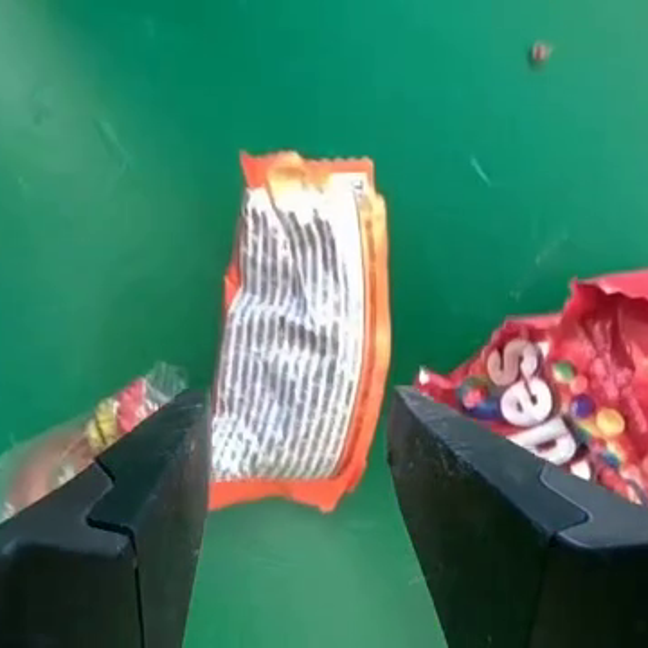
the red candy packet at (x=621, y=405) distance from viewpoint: 0.121 m.
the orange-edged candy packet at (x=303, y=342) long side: 0.077 m.
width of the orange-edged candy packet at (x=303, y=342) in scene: 0.037 m.
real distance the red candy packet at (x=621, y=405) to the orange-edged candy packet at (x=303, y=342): 0.067 m.
